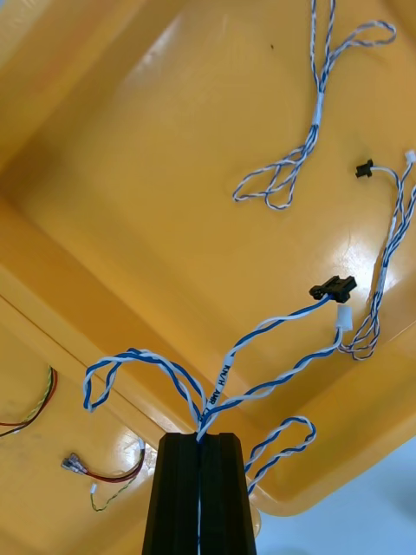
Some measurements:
Depth estimate for the point at (334, 510), please.
a) 59.9 centimeters b) 107.8 centimeters c) 33.2 centimeters d) 194.1 centimeters
Answer: c)
If I'm looking through this camera, how far away is the point at (367, 35)?
a) 21.4 centimeters b) 5.3 centimeters c) 10.6 centimeters
Answer: a)
Checking: how far is the point at (125, 30) from my camera right now?
a) 35.2 centimeters b) 21.7 centimeters
Answer: b)
Which one's nearer, the point at (161, 108) or the point at (260, 338)?
a) the point at (260, 338) b) the point at (161, 108)
Answer: b)
Estimate the camera's range to the point at (152, 181).
a) 50.8 centimeters b) 24.4 centimeters
Answer: b)
How far does the camera sit from the point at (285, 199)?
a) 24.5 centimeters b) 47.9 centimeters
Answer: a)
How much distance lies between the point at (161, 108) and the point at (334, 510), point to point?
a) 55.4 centimeters b) 39.1 centimeters
Answer: b)
